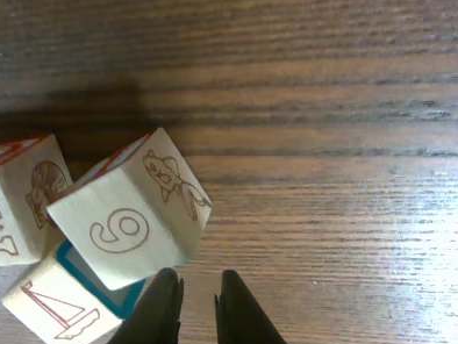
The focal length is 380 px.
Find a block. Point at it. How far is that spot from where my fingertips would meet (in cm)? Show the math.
Where the fingertips would meet: pixel (195, 288), depth ≈ 9.5 cm
Block: pixel (131, 213), depth ≈ 9.2 cm
Ahead = object depth - fingertip depth = 9.2 - 9.5 = -0.3 cm
Right of the fingertips ≈ -1.6 cm
Down from the fingertips ≈ -1.9 cm
Total distance = √(ahead² + right² + down²) = √((-0.3)² + (-1.6)² + (-1.9)²) = 2.5 cm
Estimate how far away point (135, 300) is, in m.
0.12
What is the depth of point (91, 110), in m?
0.12
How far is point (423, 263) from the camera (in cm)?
11.6
